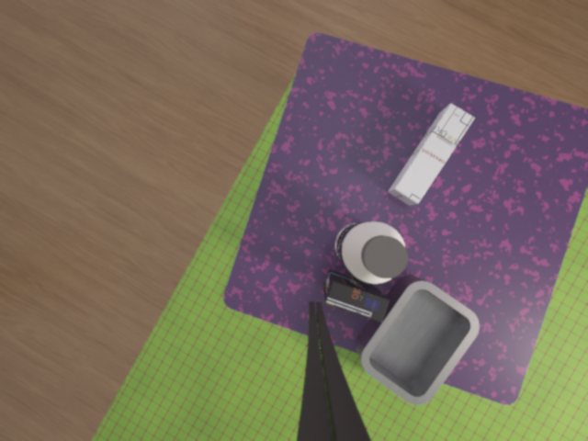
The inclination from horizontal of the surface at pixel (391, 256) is 0°.
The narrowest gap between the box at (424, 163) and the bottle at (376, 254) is 4 cm.
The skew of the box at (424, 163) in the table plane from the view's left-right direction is 57°.
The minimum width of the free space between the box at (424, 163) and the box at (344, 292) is 10 cm.
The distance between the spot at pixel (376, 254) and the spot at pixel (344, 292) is 6 cm.
